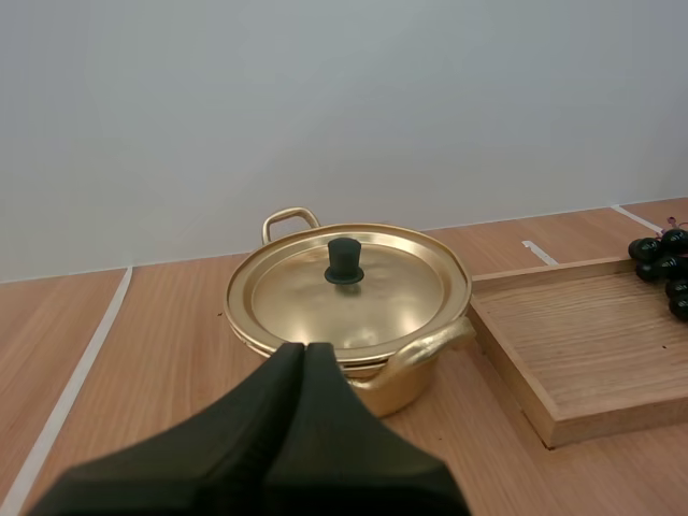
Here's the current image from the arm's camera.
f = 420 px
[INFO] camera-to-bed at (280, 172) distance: Can't see any bed.
[INFO] pixel of the black knob: (344, 260)
[INFO] pixel of the lid: (348, 296)
